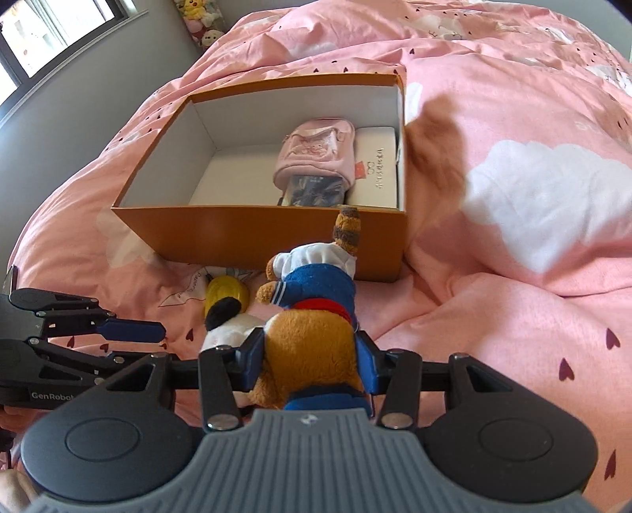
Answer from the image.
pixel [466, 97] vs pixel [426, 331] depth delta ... 4 cm.
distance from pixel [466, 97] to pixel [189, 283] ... 39 cm.
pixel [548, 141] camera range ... 17 cm.
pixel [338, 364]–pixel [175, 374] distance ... 6 cm.
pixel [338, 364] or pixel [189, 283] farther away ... Pixel [189, 283].
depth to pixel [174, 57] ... 154 cm.
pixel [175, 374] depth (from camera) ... 8 cm.
